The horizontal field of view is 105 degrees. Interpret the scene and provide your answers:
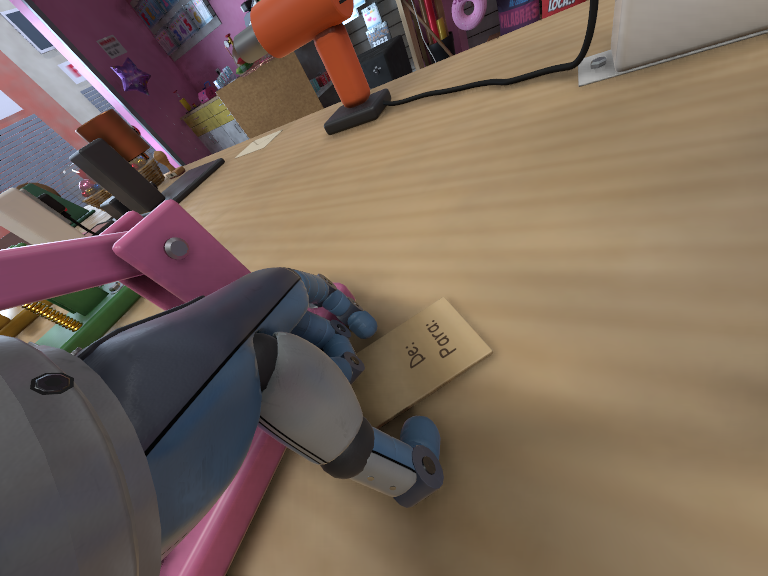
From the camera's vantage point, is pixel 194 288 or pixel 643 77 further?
pixel 643 77

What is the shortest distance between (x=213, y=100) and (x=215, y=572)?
5.329m

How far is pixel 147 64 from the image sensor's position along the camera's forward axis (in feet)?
13.865

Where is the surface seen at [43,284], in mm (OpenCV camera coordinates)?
(-124, -1, 107)

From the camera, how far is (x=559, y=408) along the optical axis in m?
0.113

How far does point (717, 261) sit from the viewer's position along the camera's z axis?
12.4 cm

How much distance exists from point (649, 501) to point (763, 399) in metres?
0.049

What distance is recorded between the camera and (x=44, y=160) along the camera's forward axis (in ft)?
26.777

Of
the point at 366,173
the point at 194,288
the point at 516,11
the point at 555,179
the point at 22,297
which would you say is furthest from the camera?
the point at 516,11

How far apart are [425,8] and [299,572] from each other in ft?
12.740

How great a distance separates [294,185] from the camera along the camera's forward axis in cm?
40.1

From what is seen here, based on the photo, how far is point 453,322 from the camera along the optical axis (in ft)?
0.505

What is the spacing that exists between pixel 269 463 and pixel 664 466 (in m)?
0.152

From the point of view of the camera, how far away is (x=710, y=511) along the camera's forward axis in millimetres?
83

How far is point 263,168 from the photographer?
1.729ft

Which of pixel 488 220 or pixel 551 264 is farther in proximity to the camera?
pixel 488 220

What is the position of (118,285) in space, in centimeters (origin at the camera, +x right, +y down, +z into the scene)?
(-31.8, -0.3, 35.1)

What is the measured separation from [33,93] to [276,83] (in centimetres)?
1042.5

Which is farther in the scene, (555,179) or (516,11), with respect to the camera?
(516,11)

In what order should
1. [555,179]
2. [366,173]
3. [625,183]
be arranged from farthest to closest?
[366,173]
[555,179]
[625,183]

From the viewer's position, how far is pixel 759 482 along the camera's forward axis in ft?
0.271

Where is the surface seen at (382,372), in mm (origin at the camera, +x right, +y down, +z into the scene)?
(-1, 44, 152)

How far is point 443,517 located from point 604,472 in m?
0.057
